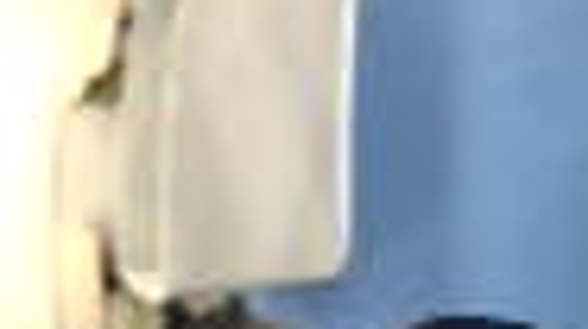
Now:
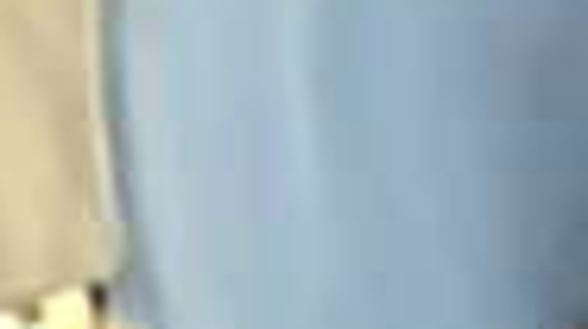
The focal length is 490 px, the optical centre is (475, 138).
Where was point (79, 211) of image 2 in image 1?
[332, 213]
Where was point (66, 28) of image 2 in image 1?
[337, 53]
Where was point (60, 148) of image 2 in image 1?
[324, 156]
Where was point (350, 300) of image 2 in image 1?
out of view
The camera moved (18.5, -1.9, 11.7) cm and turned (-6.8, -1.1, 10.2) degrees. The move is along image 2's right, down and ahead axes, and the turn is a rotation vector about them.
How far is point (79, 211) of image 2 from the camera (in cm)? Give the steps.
Same point in image 1: (332, 213)
Lens distortion: too large to triangulate
Estimated depth ≈ 29.3 cm
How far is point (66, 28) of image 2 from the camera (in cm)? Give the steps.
Same point in image 1: (337, 53)
Lens distortion: too large to triangulate
Estimated depth ≈ 30.4 cm
